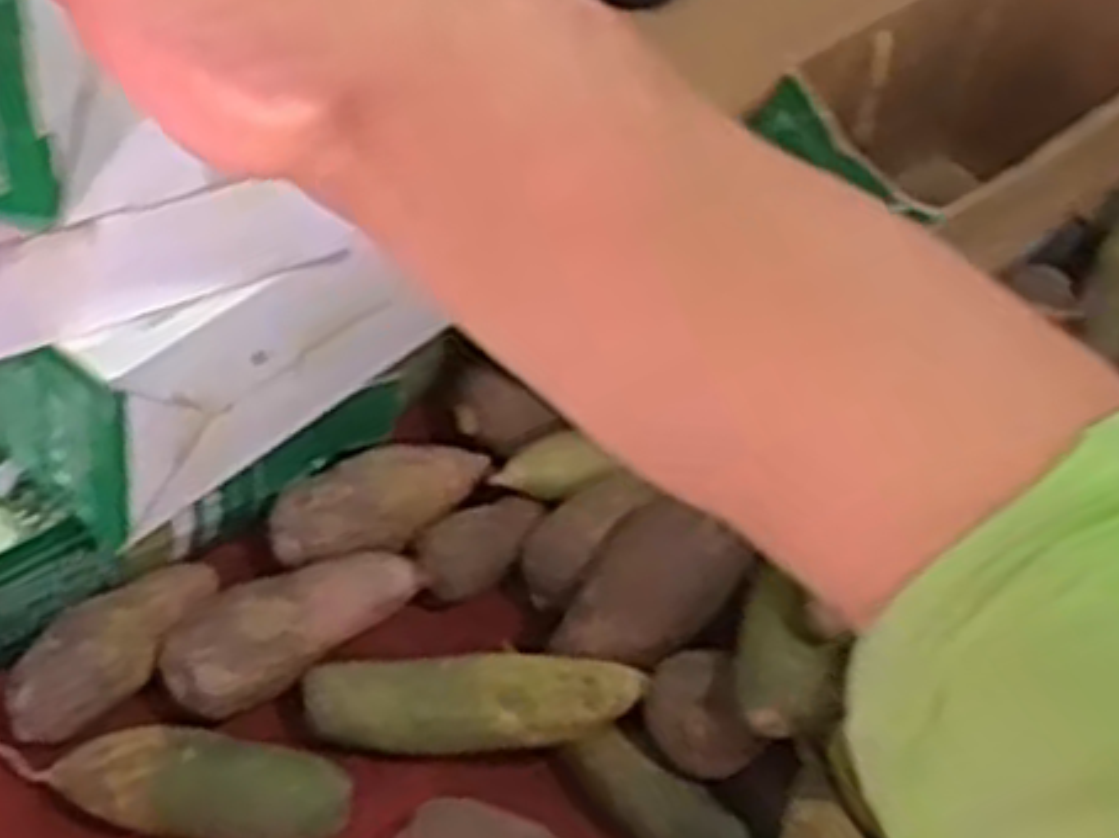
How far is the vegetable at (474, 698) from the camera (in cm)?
93.7
